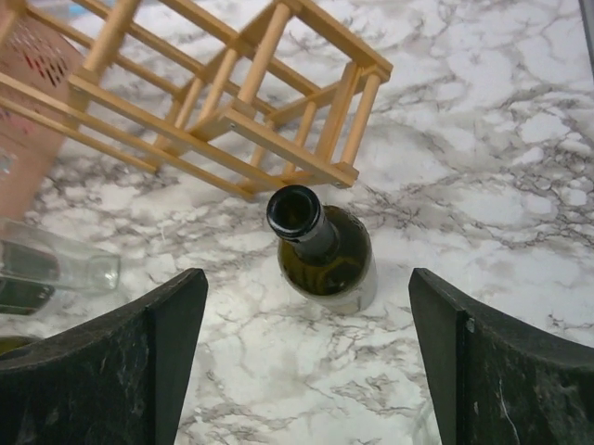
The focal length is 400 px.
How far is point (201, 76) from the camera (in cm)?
48.2
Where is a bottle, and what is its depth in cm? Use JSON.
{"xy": [325, 250], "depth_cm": 26.6}
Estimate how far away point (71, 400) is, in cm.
7.0
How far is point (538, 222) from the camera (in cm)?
47.2
